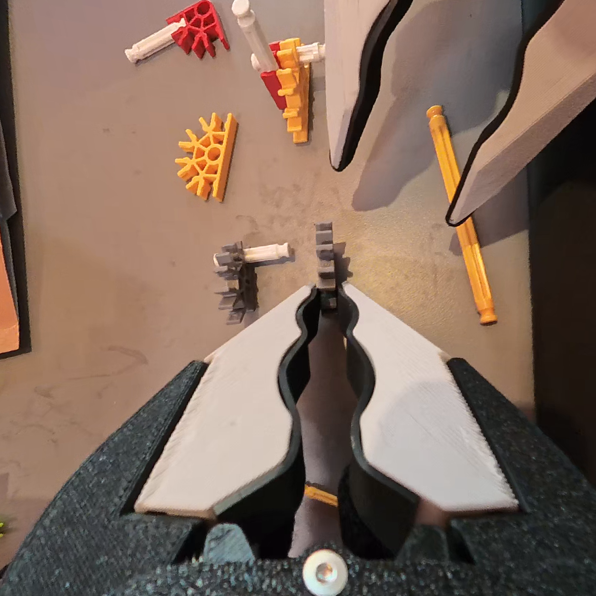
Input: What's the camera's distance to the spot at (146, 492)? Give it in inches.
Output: 2.6 inches
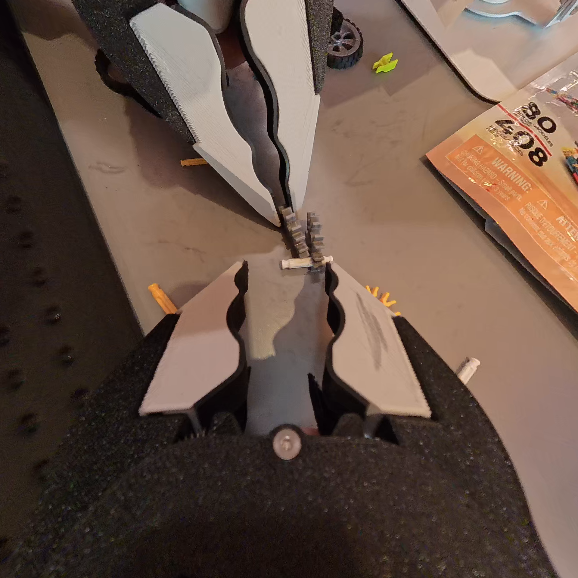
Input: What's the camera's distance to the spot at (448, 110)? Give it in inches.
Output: 7.8 inches
